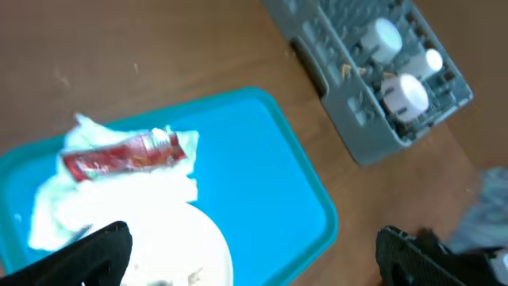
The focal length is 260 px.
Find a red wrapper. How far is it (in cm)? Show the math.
Location: (123, 154)
Opposite edges: (121, 141), (127, 173)
Size in pixels = sqrt((127 - 121)**2 + (173 - 141)**2) = 33 px
Real size ~ 4.2 cm
Depth = focal length * real size / size in pixels = 260 * 4.2 / 33 = 33.1 cm
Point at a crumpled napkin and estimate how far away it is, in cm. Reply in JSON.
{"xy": [120, 195], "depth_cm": 29.8}
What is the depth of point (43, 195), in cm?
27.4
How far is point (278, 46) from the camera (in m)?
0.576
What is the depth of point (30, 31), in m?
0.344
